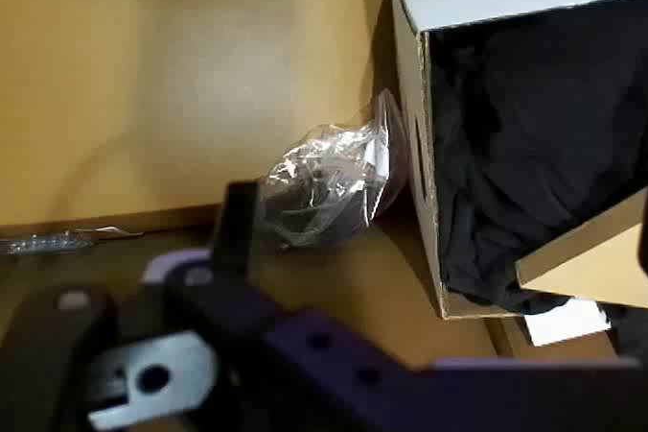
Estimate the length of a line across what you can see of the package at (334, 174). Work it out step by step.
Physical span ≈ 13.8 cm
Endpoints: (311, 131), (363, 228)
Span in pixels = √((363 − 311)² + (228 − 131)²) = 110 px
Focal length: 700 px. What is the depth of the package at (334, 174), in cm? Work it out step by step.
Depth = focal length × physical span / span in pixels = 700 × 13.8 / 110 = 87.8 cm
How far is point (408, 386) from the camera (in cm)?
8.4
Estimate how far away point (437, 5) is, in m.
0.642
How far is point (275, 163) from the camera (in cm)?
88.4
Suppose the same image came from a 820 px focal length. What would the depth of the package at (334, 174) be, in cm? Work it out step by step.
Depth = focal length × physical span / span in pixels = 820 × 13.8 / 110 = 102.9 cm
